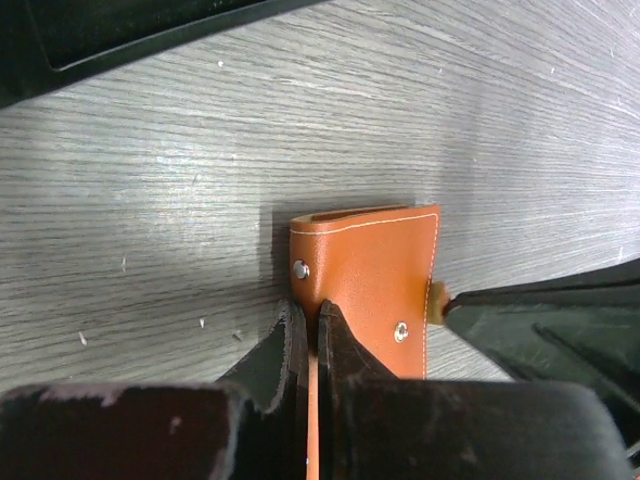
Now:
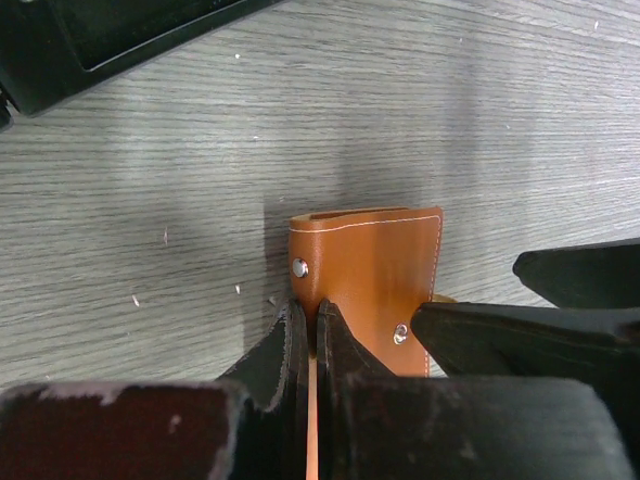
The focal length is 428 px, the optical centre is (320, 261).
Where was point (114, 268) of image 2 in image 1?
[58, 301]
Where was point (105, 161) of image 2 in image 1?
[56, 172]
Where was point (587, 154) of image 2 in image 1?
[537, 190]
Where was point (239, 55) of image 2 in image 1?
[222, 63]
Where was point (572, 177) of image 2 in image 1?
[523, 211]
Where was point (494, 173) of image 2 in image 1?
[459, 204]
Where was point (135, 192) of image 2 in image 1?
[90, 211]
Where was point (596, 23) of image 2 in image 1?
[552, 68]
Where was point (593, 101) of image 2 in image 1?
[545, 140]
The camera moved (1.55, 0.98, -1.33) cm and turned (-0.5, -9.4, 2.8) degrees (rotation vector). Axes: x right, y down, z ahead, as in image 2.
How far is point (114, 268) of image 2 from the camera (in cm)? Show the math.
Match in image 1: (58, 301)
Lens distortion: small
With the camera's turn undone = (58, 301) rotated by (0.5, 9.4, -2.8) degrees = (149, 304)
Parallax in y = 304 - 268 = 36 px
Pixels from centre = 304 - 261 = 43 px
Depth = (focal length * move down - pixels from centre * move ahead) / parallax = (428 * 0.98 - 43 * (-1.33)) / 36 = (419.44 - (-57.19)) / 36 = 476.63 / 36 = 13.2 cm
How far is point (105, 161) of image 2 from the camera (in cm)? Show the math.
Match in image 1: (56, 172)
Lens distortion: small
With the camera's turn undone = (56, 172) rotated by (0.5, 9.4, -2.8) degrees = (141, 186)
Parallax in x = 141 - 105 = 36 px
Pixels from centre = 141 - 320 = -179 px
Depth = (focal length * move right - pixels from centre * move ahead) / parallax = (428 * 1.55 - (-179) * (-1.33)) / 36 = (663.4 - 238.07) / 36 = 425.33 / 36 = 11.8 cm
